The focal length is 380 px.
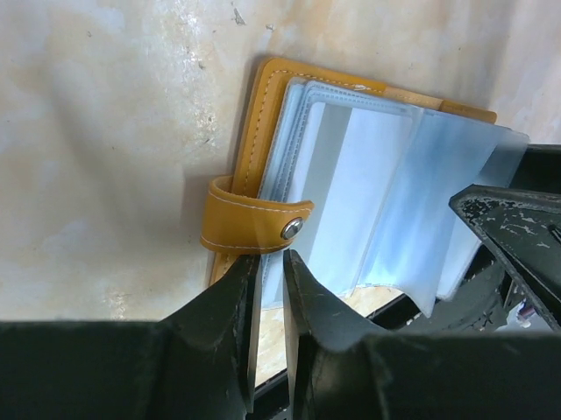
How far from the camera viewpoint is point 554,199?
0.143 metres

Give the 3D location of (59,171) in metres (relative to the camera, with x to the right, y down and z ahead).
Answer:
(-0.061, -0.010, 0.102)

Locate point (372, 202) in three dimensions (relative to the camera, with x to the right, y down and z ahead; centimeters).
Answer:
(4.1, -0.3, 17.2)

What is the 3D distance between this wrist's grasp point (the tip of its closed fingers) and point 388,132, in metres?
0.072

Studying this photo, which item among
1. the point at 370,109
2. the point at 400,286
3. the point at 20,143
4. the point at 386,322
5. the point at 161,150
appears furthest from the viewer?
the point at 386,322

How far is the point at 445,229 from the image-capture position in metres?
0.192

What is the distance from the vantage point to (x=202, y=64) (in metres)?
0.112

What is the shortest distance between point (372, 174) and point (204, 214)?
0.075 metres

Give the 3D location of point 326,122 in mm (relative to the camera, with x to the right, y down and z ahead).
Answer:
(17, -32, 138)

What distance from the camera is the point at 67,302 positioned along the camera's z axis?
0.120 meters

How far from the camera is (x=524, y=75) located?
21.9 cm

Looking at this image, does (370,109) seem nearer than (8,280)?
No

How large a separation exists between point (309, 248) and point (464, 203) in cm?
6.7

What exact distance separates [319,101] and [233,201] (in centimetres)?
4.6

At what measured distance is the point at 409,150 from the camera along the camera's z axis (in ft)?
0.563

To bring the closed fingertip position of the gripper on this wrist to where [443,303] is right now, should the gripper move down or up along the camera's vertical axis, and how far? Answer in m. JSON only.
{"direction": "down", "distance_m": 0.052}

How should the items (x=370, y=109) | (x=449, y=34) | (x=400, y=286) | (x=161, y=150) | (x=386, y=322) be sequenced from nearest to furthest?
(x=161, y=150)
(x=370, y=109)
(x=449, y=34)
(x=400, y=286)
(x=386, y=322)

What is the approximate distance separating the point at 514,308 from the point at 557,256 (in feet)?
0.915

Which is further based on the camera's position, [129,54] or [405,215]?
[405,215]

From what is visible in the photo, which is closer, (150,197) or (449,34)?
(150,197)

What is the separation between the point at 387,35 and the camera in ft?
0.485

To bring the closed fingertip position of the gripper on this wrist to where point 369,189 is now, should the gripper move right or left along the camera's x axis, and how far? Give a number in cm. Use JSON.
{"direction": "right", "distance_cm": 4.3}

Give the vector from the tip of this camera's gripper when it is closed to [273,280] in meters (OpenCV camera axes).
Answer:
(0.002, 0.009, 0.001)

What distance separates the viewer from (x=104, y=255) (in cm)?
12.0

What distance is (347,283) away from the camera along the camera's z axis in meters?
0.189

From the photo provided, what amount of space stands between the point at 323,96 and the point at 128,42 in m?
0.065

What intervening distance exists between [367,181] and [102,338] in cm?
14.4
